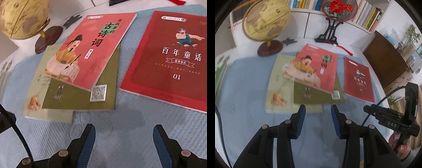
### Check whether the distance from the camera to pixel (141,113) is below 11 centimetres. Write 1 for yes and 0 for no.
0

### please estimate depth for pixel (76,154)
Answer in a sentence.
The distance from the camera to pixel (76,154) is 7.5 centimetres.

### What depth would a depth sensor at the camera report for pixel (68,153)? Answer in a sentence.
The distance from the camera to pixel (68,153) is 7.6 centimetres.

